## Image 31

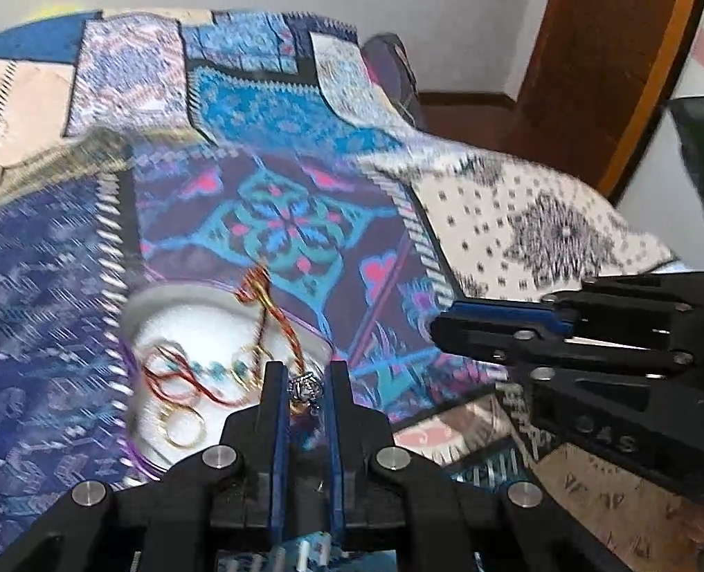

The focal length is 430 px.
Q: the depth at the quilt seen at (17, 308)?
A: ~18.1 cm.
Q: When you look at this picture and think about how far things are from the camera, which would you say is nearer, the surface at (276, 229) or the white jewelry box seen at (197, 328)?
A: The white jewelry box seen at (197, 328).
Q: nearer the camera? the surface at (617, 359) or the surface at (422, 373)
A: The surface at (617, 359).
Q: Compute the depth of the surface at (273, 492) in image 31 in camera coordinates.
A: ~7.3 cm.
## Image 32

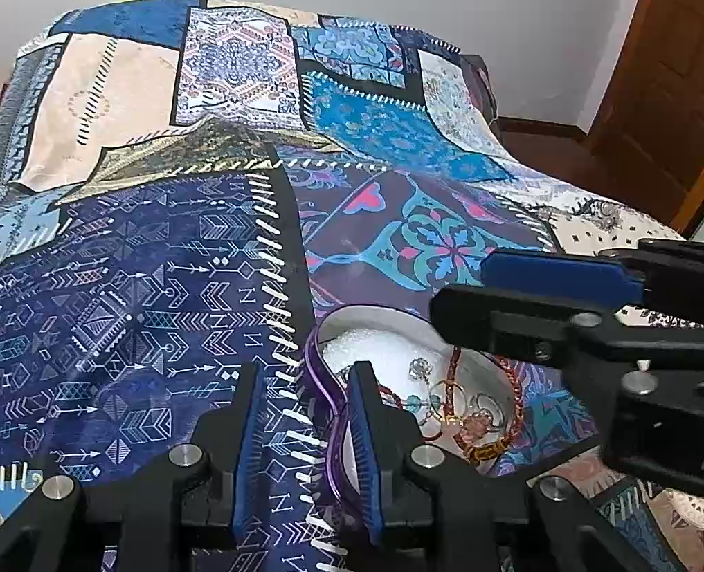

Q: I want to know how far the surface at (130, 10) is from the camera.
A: ~50.2 cm.
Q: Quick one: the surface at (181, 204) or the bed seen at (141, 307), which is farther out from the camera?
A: The surface at (181, 204).
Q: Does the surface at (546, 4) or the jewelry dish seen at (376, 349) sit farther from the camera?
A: The surface at (546, 4).
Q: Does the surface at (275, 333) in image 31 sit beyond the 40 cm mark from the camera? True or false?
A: False.
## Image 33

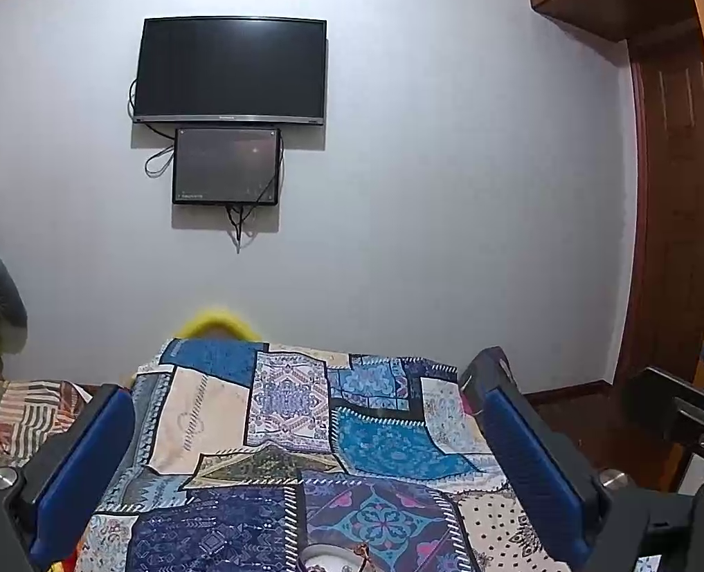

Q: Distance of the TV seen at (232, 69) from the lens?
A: ~142.6 cm.
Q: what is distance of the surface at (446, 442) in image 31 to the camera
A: ~20.7 cm.
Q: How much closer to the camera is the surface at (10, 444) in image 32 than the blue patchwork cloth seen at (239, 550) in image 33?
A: 26.0 cm.
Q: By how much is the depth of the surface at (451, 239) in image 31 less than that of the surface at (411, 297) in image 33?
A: 151.2 cm.
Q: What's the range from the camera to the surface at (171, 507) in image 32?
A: ~6.3 cm.
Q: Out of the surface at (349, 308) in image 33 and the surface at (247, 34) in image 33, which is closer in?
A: The surface at (247, 34) in image 33.
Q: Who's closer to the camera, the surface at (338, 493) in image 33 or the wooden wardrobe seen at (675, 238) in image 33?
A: The surface at (338, 493) in image 33.
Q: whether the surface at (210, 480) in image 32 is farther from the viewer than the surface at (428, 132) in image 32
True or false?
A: False.
